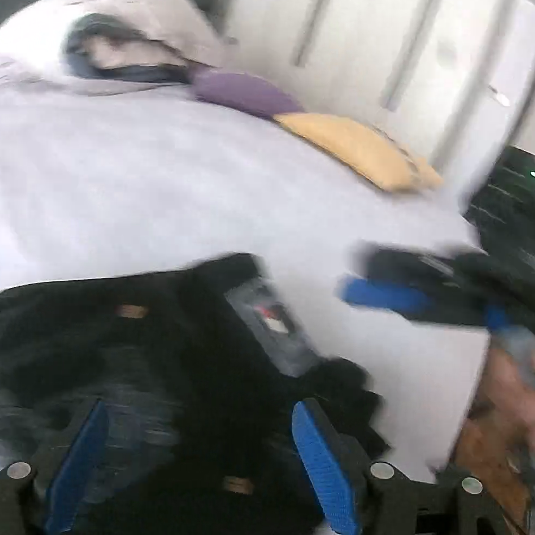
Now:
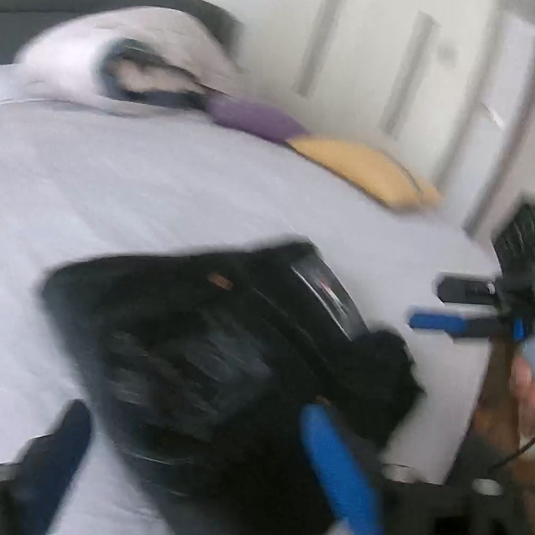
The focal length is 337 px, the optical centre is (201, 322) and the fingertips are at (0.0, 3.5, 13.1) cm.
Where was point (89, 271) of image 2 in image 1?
out of view
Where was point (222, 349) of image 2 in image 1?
[119, 399]
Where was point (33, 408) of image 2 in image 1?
out of view
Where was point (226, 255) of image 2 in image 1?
[153, 274]
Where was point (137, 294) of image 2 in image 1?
[27, 335]
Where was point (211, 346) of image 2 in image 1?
[106, 395]
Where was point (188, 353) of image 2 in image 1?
[75, 408]
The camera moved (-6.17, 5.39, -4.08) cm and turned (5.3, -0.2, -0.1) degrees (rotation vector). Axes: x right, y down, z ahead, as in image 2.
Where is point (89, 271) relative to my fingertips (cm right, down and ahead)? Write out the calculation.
In image 1: out of view, so can't triangulate
Depth ≈ 23.7 cm
Right of the camera ≈ -8.3 cm
Down from the camera ≈ -3.8 cm
From the fingertips = (right, down, depth) - fingertips = (-8.3, -3.8, 23.7) - (0.0, 3.5, 13.1) = (-8.3, -7.3, 10.6) cm
Between the fingers? no
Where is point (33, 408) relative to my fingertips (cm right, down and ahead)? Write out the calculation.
In image 1: out of view, so can't triangulate
Depth ≈ 19.4 cm
Right of the camera ≈ -10.9 cm
Down from the camera ≈ 5.6 cm
From the fingertips = (right, down, depth) - fingertips = (-10.9, 5.6, 19.4) - (0.0, 3.5, 13.1) = (-10.9, 2.1, 6.3) cm
Between the fingers? no
